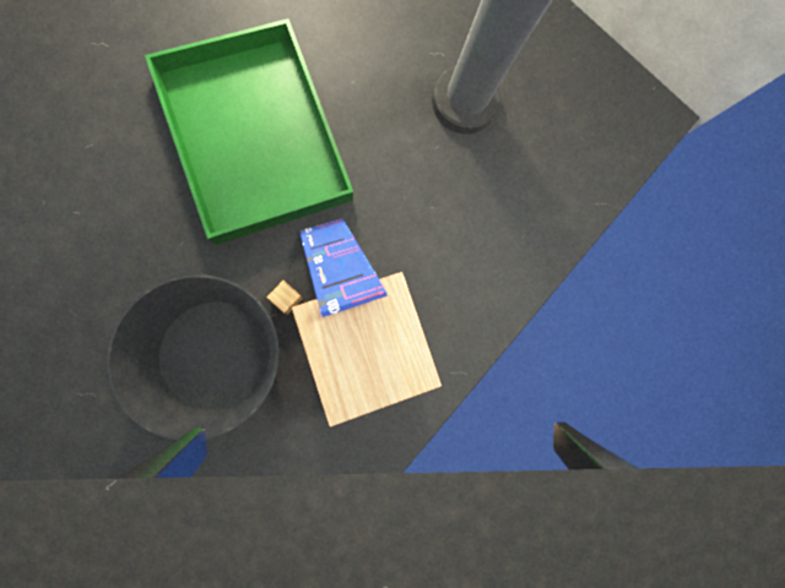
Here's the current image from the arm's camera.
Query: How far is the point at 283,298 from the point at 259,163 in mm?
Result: ~180 mm
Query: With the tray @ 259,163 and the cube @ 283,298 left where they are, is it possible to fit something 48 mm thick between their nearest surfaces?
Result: yes
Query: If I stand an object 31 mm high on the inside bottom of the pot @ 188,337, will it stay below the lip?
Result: yes
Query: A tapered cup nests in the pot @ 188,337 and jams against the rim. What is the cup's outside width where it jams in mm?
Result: ~164 mm
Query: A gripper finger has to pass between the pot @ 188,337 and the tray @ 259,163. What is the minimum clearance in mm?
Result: ~56 mm
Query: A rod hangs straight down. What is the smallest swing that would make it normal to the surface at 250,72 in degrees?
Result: ~0 deg
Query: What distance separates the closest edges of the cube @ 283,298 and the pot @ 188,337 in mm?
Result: ~17 mm
